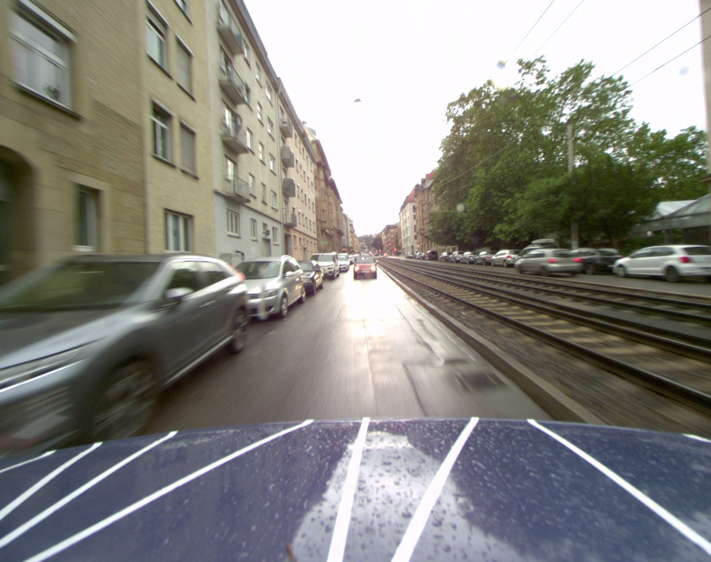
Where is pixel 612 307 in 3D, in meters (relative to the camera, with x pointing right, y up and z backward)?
(7.53, -0.76, -9.23)

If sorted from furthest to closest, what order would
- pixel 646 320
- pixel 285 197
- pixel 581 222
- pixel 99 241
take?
pixel 285 197 → pixel 581 222 → pixel 99 241 → pixel 646 320

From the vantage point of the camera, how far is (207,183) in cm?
1388

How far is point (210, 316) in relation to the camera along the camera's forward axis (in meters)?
4.28

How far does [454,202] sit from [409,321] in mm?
41396

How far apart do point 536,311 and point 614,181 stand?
16.4 m

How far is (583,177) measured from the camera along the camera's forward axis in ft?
70.6

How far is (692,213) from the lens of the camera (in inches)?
682

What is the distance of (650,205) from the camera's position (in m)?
18.3

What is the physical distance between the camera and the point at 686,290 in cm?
1131

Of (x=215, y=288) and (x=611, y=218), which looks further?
(x=611, y=218)

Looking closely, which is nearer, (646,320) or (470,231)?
(646,320)

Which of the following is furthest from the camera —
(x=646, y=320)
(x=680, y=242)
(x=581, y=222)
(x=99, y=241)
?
(x=581, y=222)

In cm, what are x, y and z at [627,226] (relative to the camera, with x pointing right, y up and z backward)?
(1788, 358, -2026)

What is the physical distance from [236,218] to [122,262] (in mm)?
8731

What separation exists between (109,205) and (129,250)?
1.31m

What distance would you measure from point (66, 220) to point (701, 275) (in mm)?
19484

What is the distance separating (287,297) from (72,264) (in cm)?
487

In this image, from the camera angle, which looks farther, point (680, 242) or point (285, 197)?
point (285, 197)

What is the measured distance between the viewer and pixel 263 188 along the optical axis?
21667 mm

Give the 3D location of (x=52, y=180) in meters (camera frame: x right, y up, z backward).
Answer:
(-6.52, 2.19, -7.03)

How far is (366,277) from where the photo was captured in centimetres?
2179

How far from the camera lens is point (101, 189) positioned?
832cm
